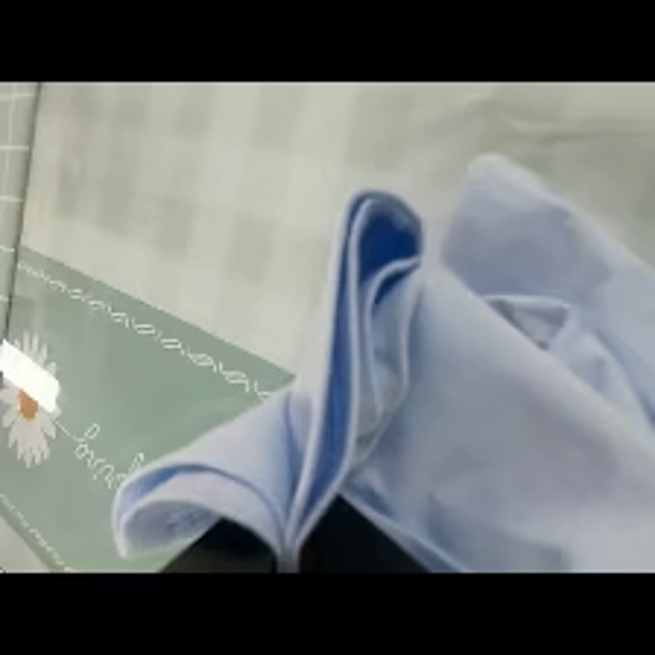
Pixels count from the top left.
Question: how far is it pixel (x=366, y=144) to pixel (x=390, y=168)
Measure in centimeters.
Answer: Close to 2.1 centimeters.

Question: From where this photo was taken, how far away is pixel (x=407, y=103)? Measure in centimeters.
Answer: Roughly 32.8 centimeters.

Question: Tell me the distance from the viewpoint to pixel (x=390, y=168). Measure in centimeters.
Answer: The depth is 33.3 centimeters.

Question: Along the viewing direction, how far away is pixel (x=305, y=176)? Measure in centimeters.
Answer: I'd estimate 37.1 centimeters.

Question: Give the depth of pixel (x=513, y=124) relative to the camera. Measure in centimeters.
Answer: Its depth is about 29.2 centimeters.

